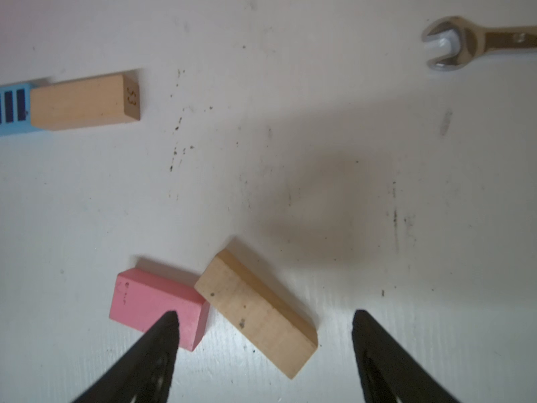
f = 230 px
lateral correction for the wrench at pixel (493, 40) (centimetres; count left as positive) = -12.7
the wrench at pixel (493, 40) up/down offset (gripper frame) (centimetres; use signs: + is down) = -10.5
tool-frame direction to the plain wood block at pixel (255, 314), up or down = down
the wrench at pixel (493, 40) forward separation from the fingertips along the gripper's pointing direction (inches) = 3.4
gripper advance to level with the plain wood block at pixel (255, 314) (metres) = 0.028
